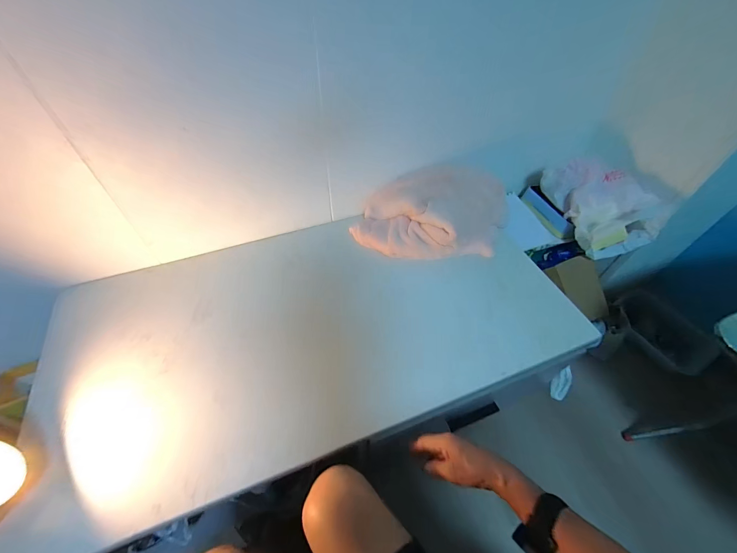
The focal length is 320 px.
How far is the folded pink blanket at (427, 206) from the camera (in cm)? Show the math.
Endpoints: (349, 228), (501, 228)
Physical size: about 35.1 cm
Size in pixels = 501 - 349 = 152 px
Depth = focal length * physical size / size in pixels = 320 * 35.1 / 152 = 73.9 cm
